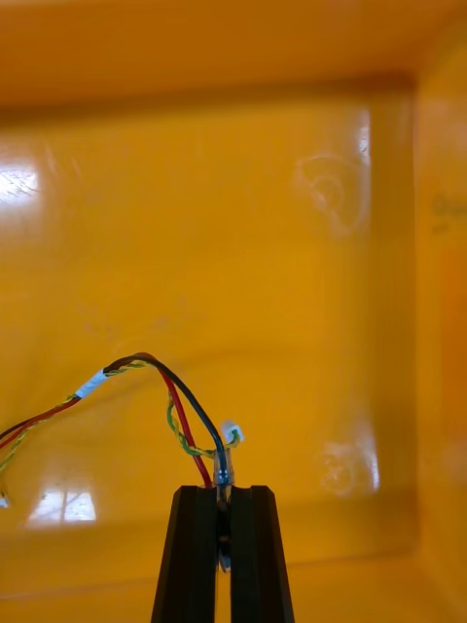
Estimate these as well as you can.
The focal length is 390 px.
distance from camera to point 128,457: 21 cm
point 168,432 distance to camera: 21 cm
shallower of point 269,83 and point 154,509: point 269,83
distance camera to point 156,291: 20 cm
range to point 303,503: 22 cm
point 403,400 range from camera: 21 cm
